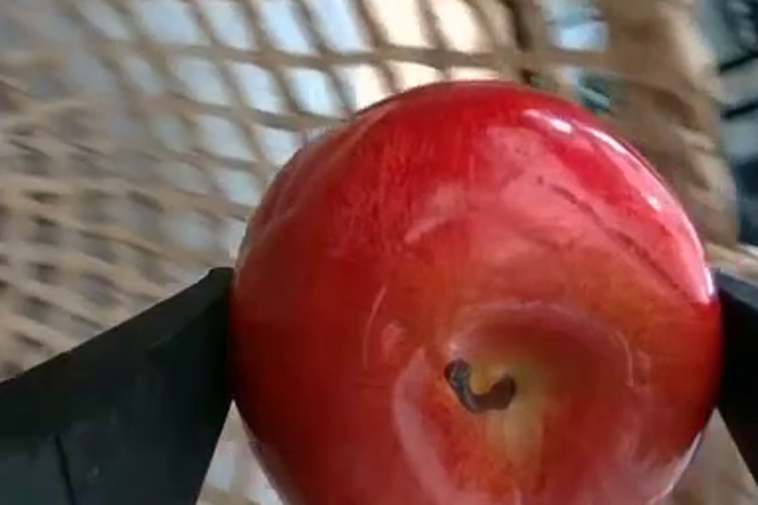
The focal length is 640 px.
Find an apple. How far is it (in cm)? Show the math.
Position in the image: (479, 337)
Opposite edges: (232, 308), (717, 308)
Size in pixels = 717 - 232 = 485 px
Actual size ≈ 6.8 cm
Depth = focal length × actual size / size in pixels = 640 × 6.8 / 485 = 9.0 cm
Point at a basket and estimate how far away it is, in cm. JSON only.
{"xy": [105, 0], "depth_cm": 23.6}
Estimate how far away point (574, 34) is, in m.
0.193
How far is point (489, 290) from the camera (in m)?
0.081
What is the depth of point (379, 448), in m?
0.082
